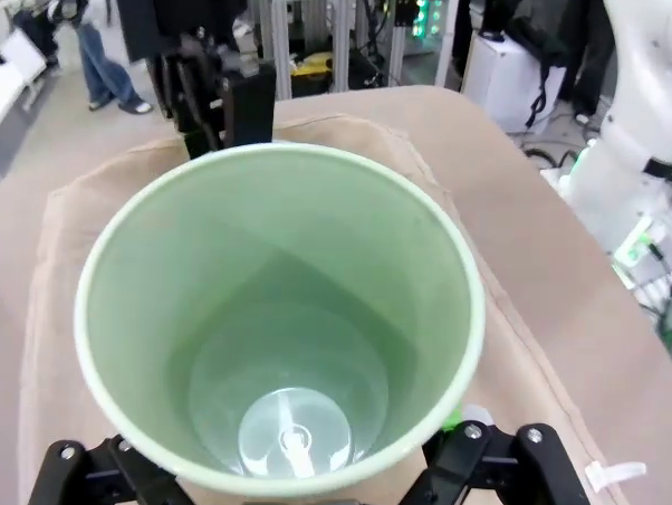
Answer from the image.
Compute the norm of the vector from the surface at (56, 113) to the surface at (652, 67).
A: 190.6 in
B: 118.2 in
B
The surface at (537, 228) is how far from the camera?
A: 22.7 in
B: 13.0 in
B
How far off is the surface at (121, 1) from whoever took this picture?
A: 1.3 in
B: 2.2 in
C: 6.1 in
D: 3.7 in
C
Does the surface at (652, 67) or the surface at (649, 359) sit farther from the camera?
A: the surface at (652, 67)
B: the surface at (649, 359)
A
